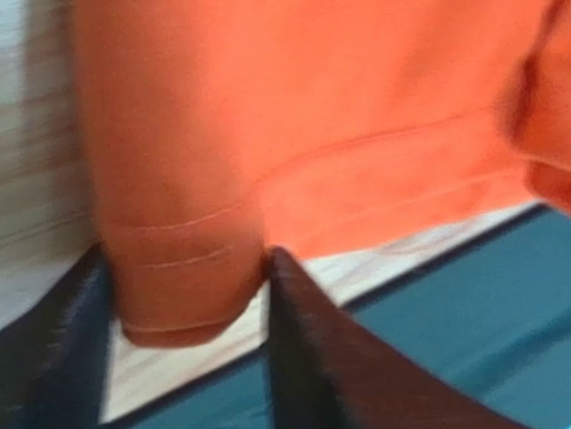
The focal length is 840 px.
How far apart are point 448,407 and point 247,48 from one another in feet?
0.273

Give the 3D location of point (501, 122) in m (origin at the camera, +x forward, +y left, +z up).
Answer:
(0.218, -0.054, 0.023)

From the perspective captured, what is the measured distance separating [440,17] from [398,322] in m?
0.086

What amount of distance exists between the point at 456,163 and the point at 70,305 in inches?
4.98

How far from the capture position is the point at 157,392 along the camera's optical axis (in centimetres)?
18.4

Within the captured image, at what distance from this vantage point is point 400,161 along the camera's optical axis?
199mm

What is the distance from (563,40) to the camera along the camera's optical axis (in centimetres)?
21.5

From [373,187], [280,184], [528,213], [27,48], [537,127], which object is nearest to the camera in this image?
[27,48]

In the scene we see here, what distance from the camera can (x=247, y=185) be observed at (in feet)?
0.515

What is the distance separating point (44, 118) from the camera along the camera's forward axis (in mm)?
134

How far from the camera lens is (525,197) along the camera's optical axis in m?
0.239

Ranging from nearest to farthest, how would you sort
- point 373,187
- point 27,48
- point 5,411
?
1. point 5,411
2. point 27,48
3. point 373,187

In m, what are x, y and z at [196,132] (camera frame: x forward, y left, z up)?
(0.139, 0.015, 0.014)

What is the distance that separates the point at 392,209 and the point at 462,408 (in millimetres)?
125

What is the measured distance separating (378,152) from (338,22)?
0.037 meters

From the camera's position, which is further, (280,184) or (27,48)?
(280,184)

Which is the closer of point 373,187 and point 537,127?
point 373,187

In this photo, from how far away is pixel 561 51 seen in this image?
0.216 m

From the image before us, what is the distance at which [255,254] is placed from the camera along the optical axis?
16.0 centimetres

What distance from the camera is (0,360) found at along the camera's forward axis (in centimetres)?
8.9

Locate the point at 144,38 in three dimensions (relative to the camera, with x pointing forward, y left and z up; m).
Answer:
(0.128, 0.022, 0.028)

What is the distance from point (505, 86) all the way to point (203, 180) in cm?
10.1
